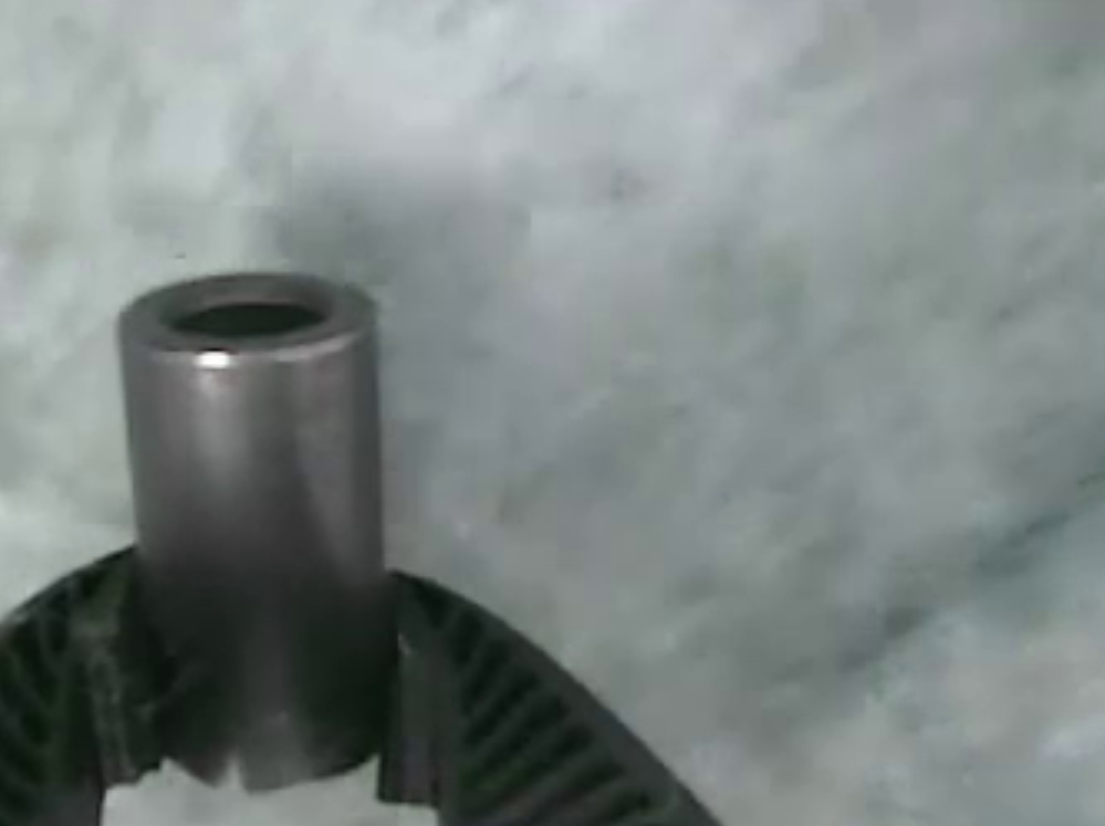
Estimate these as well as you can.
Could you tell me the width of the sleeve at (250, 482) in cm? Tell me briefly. The estimated width of the sleeve at (250, 482) is 1.8 cm.
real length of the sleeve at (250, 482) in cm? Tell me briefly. Measured end to end, the sleeve at (250, 482) is approximately 3.8 cm.
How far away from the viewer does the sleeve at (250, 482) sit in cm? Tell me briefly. In this image, the depth of the sleeve at (250, 482) is roughly 10.3 cm.
